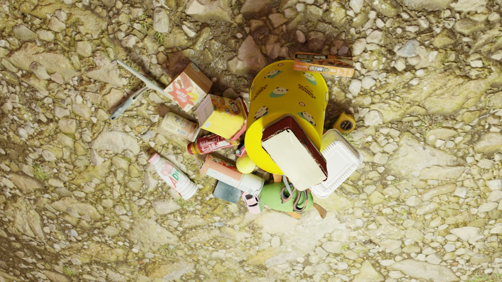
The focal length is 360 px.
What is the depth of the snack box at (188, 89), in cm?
104.8
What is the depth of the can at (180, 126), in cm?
114.6
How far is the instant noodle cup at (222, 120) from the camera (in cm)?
104.8
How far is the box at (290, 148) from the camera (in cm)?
81.4
